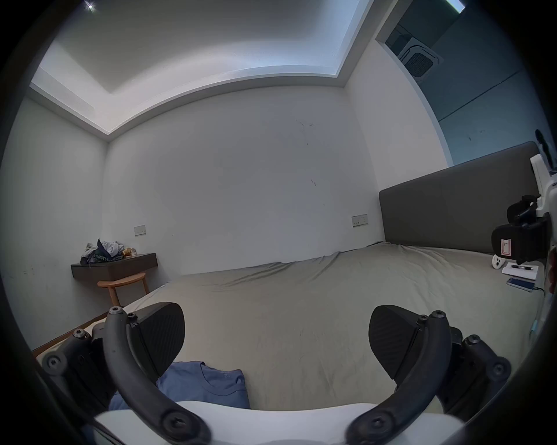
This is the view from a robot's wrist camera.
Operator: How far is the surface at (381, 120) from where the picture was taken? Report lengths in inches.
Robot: Maybe 44.8 inches.
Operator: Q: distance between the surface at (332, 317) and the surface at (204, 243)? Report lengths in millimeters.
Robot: Looks like 1218 millimeters.
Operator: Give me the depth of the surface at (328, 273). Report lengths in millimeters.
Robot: Estimated at 929 millimeters.
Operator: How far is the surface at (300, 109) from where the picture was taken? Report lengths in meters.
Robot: Depth: 1.436 meters.
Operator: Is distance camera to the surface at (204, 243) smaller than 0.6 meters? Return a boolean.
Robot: false
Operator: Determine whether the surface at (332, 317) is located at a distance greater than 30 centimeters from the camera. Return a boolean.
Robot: true
